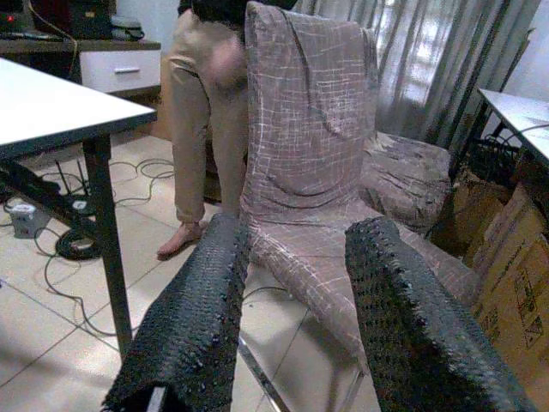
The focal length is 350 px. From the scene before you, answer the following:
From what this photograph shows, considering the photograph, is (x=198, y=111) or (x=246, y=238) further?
(x=198, y=111)

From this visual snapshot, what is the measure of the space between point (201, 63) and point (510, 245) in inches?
36.81

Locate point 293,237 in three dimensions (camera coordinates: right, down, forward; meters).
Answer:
(0.043, 0.075, 0.767)

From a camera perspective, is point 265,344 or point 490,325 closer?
point 490,325

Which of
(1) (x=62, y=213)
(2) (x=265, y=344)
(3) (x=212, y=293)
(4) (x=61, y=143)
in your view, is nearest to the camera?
(3) (x=212, y=293)

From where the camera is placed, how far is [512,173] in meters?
1.254

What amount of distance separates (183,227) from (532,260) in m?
1.007

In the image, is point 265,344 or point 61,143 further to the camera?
point 265,344

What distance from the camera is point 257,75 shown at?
0.716 meters

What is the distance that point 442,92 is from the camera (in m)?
1.604

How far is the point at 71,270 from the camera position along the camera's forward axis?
110.7cm

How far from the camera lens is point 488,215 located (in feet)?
4.120

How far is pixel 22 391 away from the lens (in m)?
0.790

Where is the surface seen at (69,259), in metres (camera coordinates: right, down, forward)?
(-0.676, 0.186, 1.146)

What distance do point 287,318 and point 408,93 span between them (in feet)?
3.993

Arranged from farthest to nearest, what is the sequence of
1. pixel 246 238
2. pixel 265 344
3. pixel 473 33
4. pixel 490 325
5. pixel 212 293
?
pixel 473 33 → pixel 265 344 → pixel 490 325 → pixel 246 238 → pixel 212 293

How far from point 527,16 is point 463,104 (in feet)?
1.229

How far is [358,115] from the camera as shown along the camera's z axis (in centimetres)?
89.7

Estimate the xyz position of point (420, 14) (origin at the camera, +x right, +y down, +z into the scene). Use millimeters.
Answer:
(650, -837, 1536)

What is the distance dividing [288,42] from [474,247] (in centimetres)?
99.8

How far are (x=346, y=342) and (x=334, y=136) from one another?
0.489 meters

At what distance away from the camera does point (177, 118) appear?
1063mm

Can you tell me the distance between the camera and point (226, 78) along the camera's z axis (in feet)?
3.142
